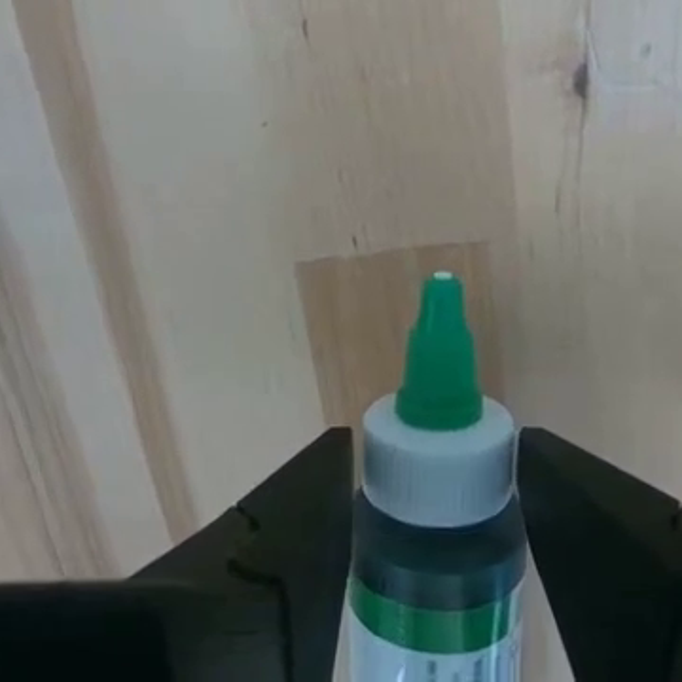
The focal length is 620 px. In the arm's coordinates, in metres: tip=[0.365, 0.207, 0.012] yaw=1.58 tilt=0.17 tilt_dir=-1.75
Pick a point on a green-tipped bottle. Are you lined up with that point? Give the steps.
Green-tipped bottle: pixel (436, 472)
Where the gripper would land: (436, 449)
Gap right in the picture ≈ 0.001 m
Gap up in the picture ≈ 0.002 m
Picture right, in the arm's axes = (cos(yaw), sin(yaw)) = (cos(1.58), sin(1.58)) = (-0.009, 1.000)
Picture up, in the arm's axes = (-sin(yaw), cos(yaw)) = (-1.000, -0.009)
Move = gap right * picture right + gap up * picture up = 0.001 * (-0.009, 1.000) + 0.002 * (-1.000, -0.009) = (-0.002, 0.001) m
Target = tip + move = (0.365, 0.207) + (-0.002, 0.001) = (0.363, 0.208) m
Length of the move = sqrt((-0.002)^2 + 0.001^2) = 0.002 m
Lined up (within 0.02 m)? 0.002 < 0.02, so yes
